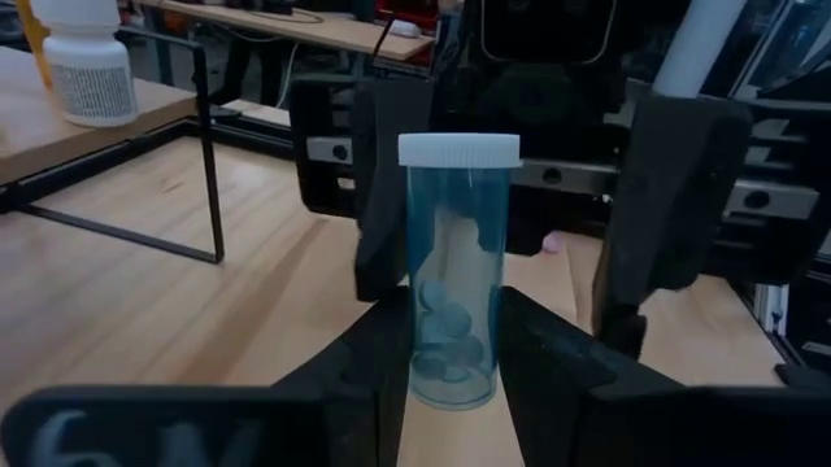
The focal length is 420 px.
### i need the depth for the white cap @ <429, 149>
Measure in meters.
0.089 meters or so.

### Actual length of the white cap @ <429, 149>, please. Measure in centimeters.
Probably 2.6 centimeters.

